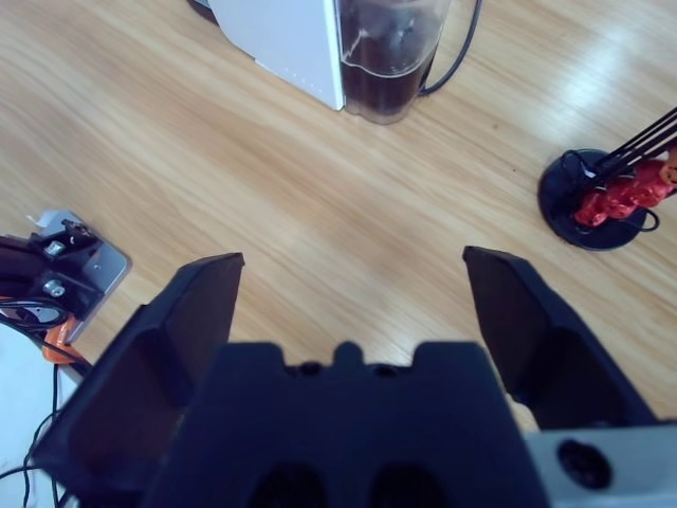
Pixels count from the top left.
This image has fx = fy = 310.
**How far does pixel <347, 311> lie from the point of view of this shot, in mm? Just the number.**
326

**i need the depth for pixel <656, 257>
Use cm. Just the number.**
32.1

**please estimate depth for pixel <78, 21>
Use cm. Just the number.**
40.1

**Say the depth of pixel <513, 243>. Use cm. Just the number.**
33.0

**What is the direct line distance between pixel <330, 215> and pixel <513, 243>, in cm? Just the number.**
19.6

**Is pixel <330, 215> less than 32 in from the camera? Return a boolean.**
true

